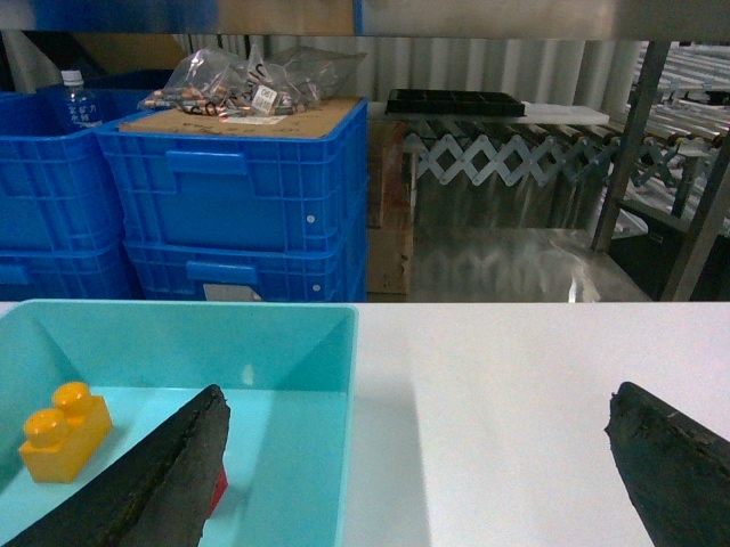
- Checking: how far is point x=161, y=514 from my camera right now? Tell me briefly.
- About 7.3 centimeters from the camera.
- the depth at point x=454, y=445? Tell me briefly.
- I'd estimate 41.8 centimeters.
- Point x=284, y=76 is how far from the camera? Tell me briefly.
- About 80.0 centimeters.
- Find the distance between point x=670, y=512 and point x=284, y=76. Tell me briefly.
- Best guess: 84.9 centimeters.
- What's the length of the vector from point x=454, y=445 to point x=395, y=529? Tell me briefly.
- Around 10.0 centimeters.
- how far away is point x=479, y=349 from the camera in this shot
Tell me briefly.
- About 54.4 centimeters.
